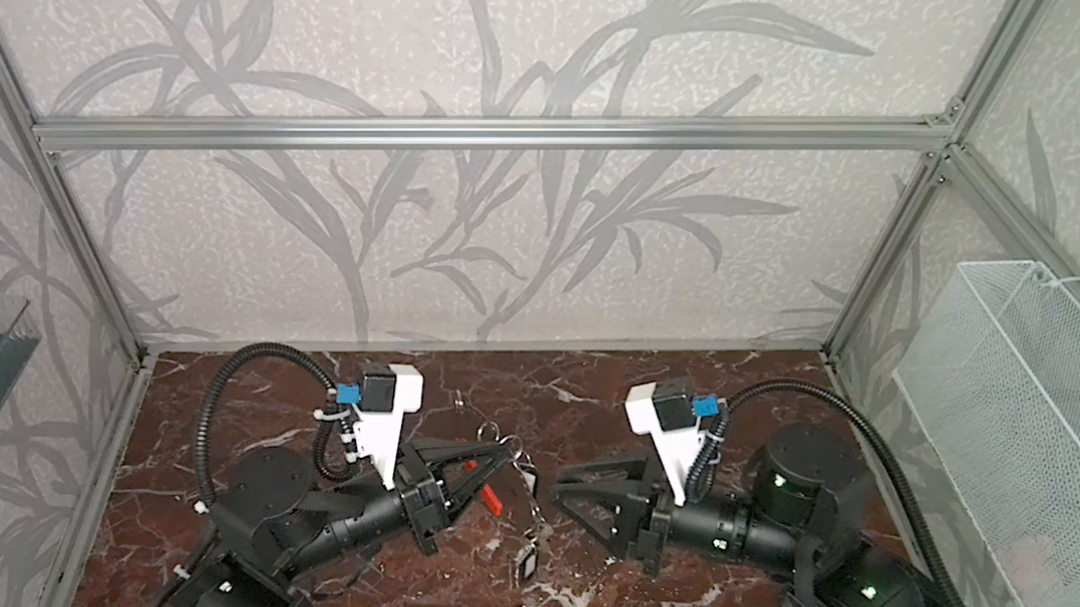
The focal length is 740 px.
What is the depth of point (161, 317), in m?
1.234
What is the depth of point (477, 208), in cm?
109.2
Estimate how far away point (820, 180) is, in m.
1.058
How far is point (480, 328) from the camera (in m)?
1.263
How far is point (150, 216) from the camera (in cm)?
108.7
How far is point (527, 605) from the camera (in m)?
0.949
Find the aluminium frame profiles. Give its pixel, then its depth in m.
(56, 137), 0.957 m
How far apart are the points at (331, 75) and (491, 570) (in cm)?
67.0
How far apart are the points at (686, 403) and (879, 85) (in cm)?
69.0
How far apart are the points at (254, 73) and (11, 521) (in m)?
0.654
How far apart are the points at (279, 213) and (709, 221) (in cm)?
64.3
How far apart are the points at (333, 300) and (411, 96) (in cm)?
37.5
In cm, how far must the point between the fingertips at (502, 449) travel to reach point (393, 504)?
10.7
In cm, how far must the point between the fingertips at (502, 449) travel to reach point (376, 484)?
11.3
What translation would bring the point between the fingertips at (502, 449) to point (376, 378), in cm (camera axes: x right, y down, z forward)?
-9.9, -5.6, -6.9
